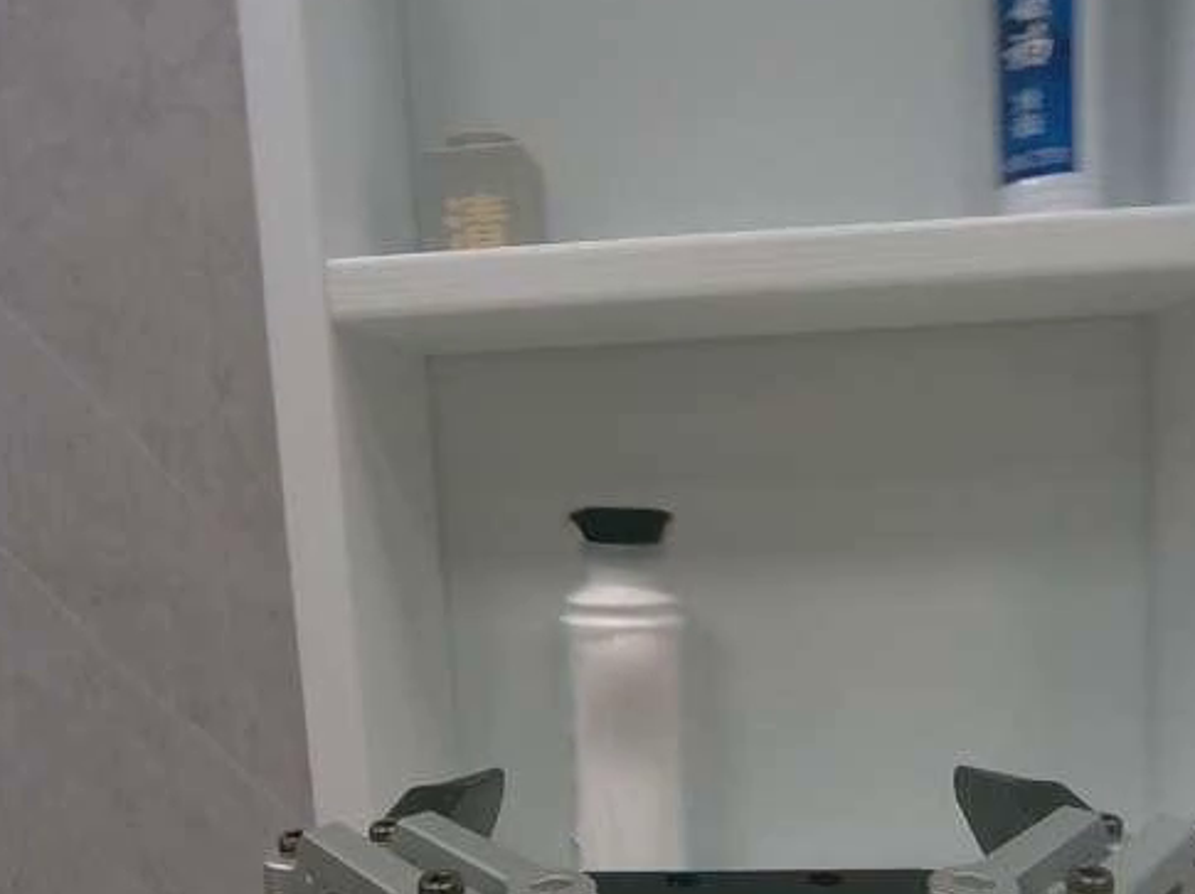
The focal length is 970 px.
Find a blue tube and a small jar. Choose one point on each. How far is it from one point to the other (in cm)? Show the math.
Blue tube: at (1041, 87), depth ≈ 32.3 cm
Small jar: at (484, 188), depth ≈ 31.0 cm
Gap in the image plane ≈ 18.8 cm
Depth gap = 32.3 − 31.0 = 1.3 cm
Total distance = √(gap in the image plane² + depth gap²) = √(18.8² + 1.3²) = 18.8 cm
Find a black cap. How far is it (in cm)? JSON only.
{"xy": [622, 525], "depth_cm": 30.5}
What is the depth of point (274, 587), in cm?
38.8
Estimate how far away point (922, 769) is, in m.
0.379
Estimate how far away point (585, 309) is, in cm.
28.9
